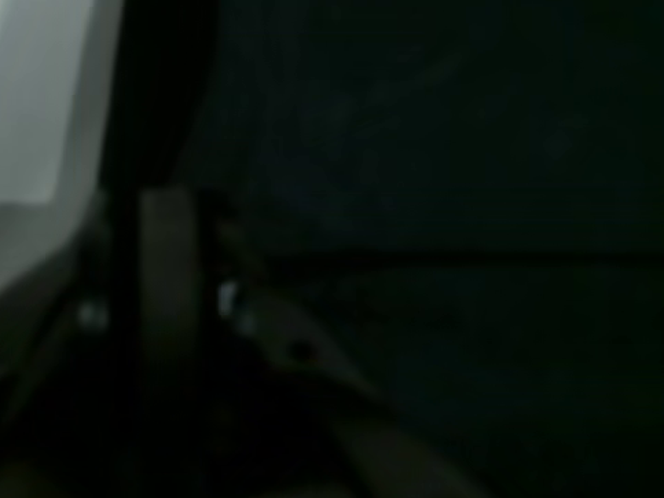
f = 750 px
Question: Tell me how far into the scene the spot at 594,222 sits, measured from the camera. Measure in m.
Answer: Approx. 0.188m

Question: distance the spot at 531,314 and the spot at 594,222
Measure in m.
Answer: Approx. 0.028m

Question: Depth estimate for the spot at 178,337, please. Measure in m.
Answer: Approx. 0.094m

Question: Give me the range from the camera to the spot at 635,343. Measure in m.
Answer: Approx. 0.193m

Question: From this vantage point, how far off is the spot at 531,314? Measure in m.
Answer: Approx. 0.177m

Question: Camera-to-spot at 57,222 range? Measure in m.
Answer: Approx. 0.148m

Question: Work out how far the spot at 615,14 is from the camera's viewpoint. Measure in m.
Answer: Approx. 0.182m

